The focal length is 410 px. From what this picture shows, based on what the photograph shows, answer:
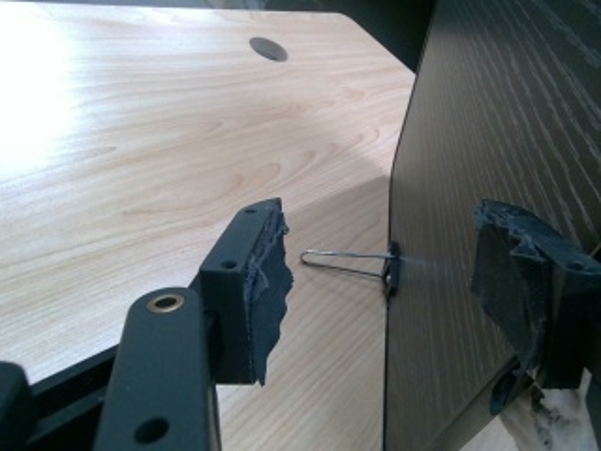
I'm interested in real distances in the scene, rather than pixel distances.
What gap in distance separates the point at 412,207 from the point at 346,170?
127 millimetres

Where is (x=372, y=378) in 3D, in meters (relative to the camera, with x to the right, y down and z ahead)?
(0.049, 0.102, 0.269)

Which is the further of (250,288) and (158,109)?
(158,109)

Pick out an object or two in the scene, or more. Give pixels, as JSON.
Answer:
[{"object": "wire handle", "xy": [355, 256]}]

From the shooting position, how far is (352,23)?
0.662 meters

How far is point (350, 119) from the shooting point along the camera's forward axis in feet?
1.541

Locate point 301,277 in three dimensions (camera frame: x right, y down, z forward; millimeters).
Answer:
(1, 38, 301)

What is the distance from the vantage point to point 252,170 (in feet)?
1.157

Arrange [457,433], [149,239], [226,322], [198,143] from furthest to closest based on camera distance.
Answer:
[198,143]
[149,239]
[457,433]
[226,322]

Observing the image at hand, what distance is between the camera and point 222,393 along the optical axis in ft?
0.756

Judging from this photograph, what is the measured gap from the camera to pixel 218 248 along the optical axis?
85mm

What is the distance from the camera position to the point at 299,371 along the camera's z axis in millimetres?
254

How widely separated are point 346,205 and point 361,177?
0.052 meters

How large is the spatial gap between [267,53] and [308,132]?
0.455 ft

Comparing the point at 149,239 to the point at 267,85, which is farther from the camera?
the point at 267,85

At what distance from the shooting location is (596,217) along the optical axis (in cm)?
7.5

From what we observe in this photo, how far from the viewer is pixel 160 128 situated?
13.53 inches

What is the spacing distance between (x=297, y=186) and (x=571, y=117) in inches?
11.02
